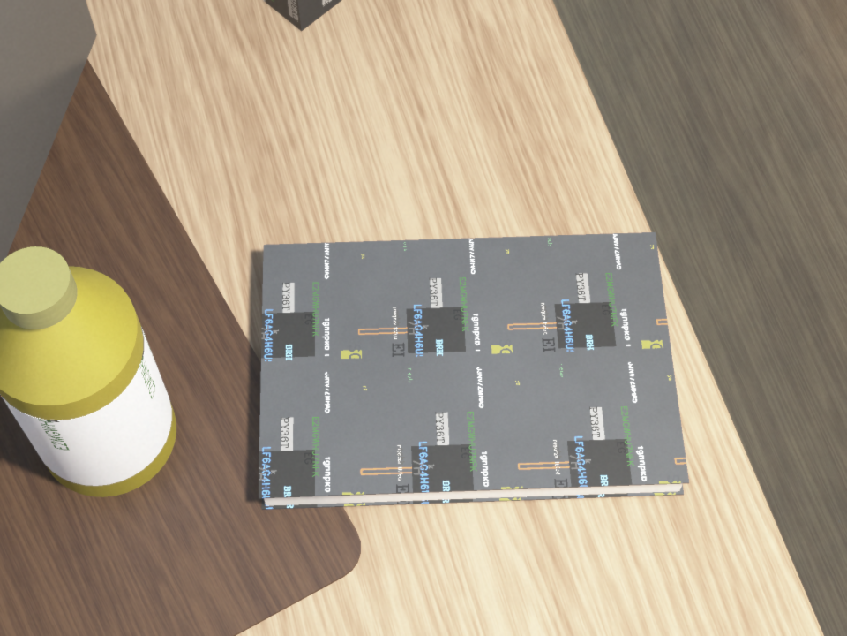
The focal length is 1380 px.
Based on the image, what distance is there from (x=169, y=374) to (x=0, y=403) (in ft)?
0.272

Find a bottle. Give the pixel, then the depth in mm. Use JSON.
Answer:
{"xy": [81, 374], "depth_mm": 560}

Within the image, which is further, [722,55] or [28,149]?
[722,55]

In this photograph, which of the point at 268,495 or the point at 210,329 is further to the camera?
the point at 210,329

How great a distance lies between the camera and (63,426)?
581 millimetres

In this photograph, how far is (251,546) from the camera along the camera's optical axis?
0.643 metres

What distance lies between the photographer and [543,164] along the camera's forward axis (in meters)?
0.746

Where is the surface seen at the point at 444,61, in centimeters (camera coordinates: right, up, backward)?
(1.2, 14.4, -77.9)

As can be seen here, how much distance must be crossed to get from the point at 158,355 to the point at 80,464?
88 mm

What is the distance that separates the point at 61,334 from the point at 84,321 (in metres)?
0.011

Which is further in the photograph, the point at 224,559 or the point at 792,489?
the point at 792,489

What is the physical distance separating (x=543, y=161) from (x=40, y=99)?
26.8 centimetres

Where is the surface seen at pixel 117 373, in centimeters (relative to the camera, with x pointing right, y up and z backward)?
(-12.6, -2.3, -56.9)

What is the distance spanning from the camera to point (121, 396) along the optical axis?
1.911 feet

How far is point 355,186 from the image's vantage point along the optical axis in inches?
29.11

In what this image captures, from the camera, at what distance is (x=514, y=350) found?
0.674m

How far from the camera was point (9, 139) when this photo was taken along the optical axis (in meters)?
0.693

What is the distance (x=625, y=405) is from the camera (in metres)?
0.660
